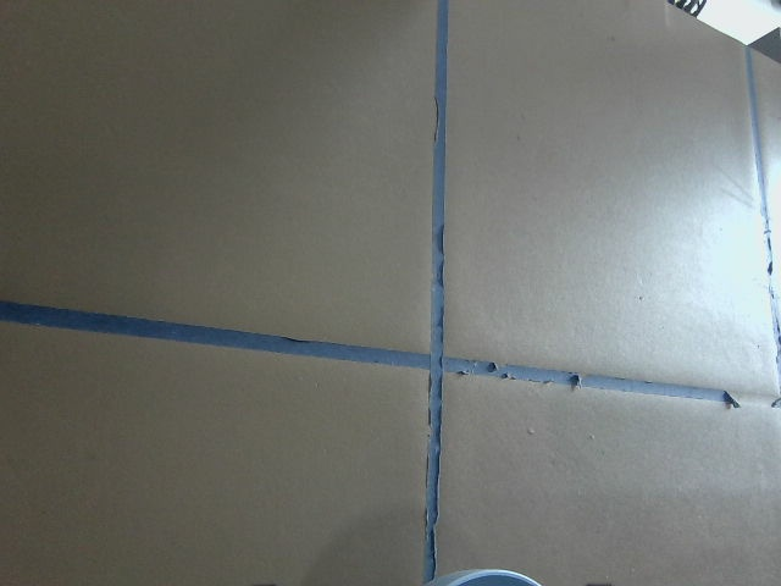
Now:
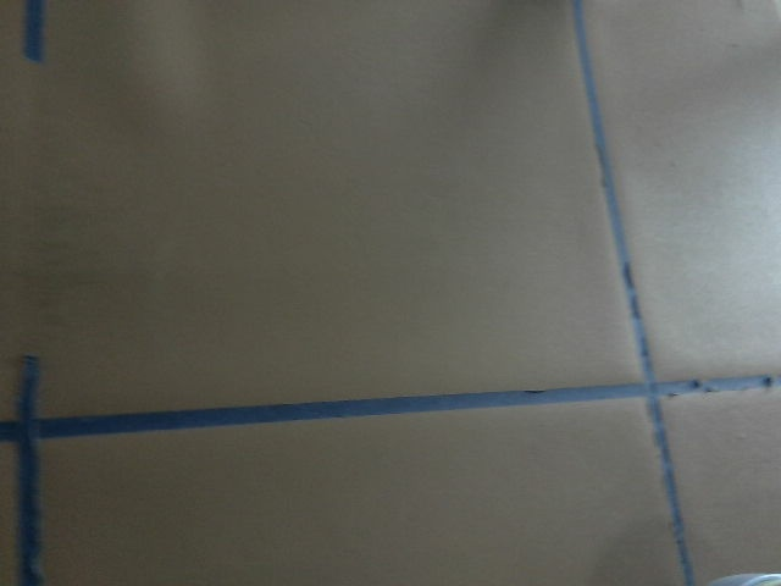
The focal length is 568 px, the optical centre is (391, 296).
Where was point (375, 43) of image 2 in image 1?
out of view
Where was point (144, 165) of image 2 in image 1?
out of view
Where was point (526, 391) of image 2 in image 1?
[285, 336]
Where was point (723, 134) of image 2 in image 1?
[580, 122]
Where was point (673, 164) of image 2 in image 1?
[518, 137]
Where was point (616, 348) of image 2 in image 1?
[407, 312]
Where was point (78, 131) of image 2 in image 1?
out of view
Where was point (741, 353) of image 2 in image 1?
[549, 345]
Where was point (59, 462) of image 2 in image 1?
out of view
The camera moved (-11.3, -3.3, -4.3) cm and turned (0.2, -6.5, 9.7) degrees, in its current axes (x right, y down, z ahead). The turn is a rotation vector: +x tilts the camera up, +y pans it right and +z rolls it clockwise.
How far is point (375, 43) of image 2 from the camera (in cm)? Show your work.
Match in image 1: out of view, so can't triangulate
Depth by eye ~ 41.0 cm
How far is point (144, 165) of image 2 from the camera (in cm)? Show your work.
Match in image 1: out of view, so can't triangulate
Depth by eye ~ 33.4 cm
